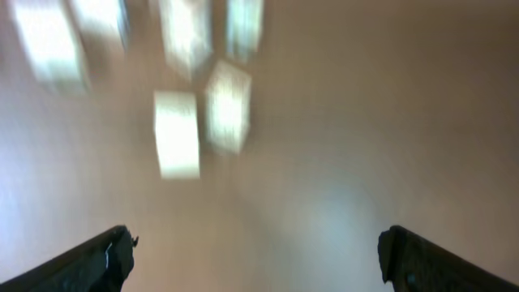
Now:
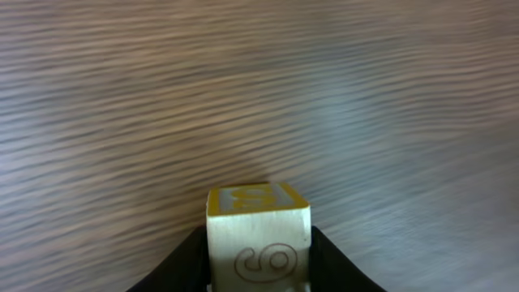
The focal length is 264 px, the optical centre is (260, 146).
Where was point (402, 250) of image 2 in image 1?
out of view
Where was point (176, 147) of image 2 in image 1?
out of view
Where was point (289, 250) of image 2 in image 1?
out of view
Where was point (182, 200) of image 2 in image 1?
out of view
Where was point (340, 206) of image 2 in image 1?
out of view
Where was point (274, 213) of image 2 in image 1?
out of view
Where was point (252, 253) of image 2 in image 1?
out of view
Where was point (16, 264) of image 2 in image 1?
out of view
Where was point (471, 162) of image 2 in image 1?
out of view
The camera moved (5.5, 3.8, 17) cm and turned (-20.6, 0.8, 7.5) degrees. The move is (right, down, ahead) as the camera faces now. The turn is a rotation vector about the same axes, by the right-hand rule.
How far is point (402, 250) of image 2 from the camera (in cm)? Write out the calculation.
Same point in image 1: out of view, so can't triangulate
Estimated depth ≈ 13.5 cm
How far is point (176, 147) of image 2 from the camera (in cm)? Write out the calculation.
Same point in image 1: out of view, so can't triangulate
Estimated depth ≈ 9.3 cm
